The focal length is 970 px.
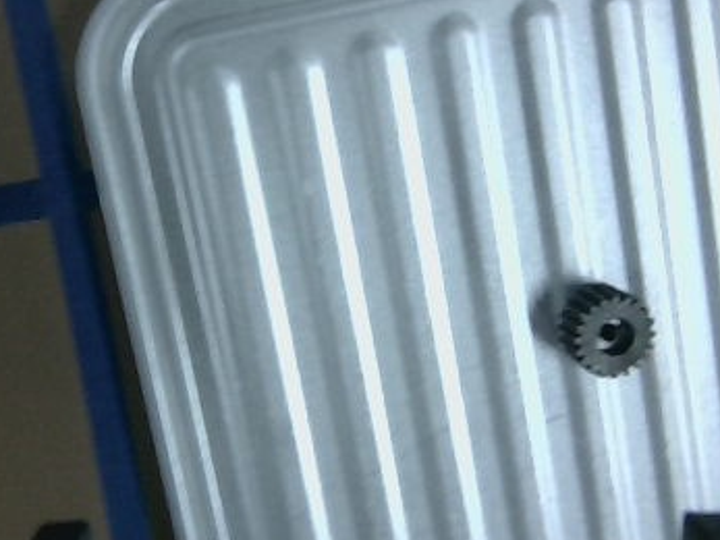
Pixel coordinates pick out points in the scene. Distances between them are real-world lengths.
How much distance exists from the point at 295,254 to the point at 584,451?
0.302 feet

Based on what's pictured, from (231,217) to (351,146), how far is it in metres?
0.03

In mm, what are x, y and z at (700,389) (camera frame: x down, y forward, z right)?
(31, 260, 89)

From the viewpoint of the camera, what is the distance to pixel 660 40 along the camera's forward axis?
0.24 metres

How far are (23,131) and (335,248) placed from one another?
3.19 inches

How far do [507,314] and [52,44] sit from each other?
0.13m

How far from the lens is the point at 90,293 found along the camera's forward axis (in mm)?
238

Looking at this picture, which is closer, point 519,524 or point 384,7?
point 384,7

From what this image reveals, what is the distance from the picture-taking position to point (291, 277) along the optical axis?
241mm

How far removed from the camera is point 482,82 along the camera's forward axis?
9.30 inches

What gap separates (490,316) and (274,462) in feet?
0.22

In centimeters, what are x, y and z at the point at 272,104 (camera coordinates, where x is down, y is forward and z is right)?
(-4.0, 23.1, -2.1)

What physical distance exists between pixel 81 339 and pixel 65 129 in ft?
0.17

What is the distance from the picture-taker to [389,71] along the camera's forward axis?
0.764ft

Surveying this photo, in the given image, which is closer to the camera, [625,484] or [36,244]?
[36,244]

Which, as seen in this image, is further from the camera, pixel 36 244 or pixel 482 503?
pixel 482 503

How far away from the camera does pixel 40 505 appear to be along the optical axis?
249 mm

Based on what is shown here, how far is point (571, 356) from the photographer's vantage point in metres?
0.25

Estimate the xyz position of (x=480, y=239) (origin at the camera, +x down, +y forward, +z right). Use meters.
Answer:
(-0.008, 0.245, 0.030)

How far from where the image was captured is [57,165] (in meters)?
0.23

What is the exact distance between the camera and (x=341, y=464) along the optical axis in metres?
0.25
